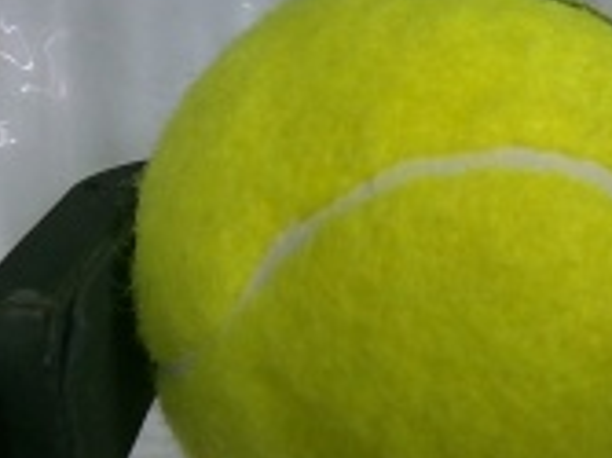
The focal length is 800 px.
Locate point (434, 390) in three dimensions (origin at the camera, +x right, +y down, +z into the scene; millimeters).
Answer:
(10, 13, 63)

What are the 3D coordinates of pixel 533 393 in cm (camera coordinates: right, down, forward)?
(1.8, 1.3, 6.2)

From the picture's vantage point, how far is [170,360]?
0.08 metres

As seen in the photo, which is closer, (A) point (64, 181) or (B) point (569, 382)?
(B) point (569, 382)

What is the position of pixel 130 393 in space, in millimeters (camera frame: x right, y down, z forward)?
(-18, 16, 83)

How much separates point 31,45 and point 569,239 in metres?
0.30

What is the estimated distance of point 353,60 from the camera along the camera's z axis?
70mm

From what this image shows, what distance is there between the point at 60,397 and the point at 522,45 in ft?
0.16

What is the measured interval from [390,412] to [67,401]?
28 mm

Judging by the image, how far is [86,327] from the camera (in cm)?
7.3

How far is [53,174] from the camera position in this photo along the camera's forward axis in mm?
324

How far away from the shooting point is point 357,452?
66 millimetres

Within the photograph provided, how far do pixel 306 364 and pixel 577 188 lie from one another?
26 millimetres

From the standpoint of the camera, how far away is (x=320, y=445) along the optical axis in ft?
0.22

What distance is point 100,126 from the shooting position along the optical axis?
1.084 ft

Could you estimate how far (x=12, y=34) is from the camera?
325mm

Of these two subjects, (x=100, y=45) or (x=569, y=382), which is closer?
(x=569, y=382)

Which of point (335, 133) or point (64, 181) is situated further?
point (64, 181)

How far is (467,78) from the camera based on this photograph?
66mm

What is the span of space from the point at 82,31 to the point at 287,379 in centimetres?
29.6

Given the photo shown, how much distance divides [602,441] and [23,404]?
48 millimetres
